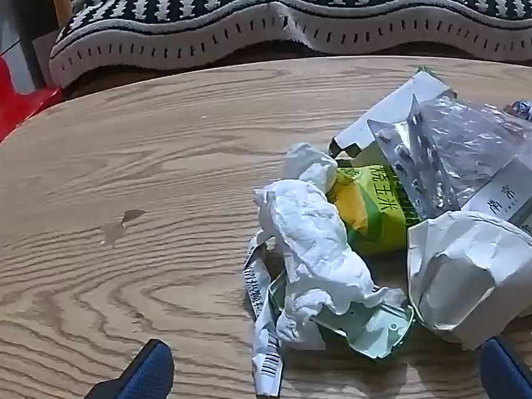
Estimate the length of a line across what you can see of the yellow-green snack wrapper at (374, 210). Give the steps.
True size ≈ 5.9 cm
Opposite edges: (353, 166), (394, 251)
Apparent size = √((394 - 353)² + (251 - 166)²) = 94 px
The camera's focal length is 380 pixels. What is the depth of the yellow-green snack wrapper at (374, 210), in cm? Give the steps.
Distance = focal length · true size / apparent size = 380 · 5.9 / 94 = 23.9 cm
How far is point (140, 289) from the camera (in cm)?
23.0
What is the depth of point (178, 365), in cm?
19.6
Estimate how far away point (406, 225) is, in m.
0.224
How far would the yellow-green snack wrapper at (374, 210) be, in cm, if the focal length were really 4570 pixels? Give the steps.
Distance = focal length · true size / apparent size = 4570 · 5.9 / 94 = 286.8 cm
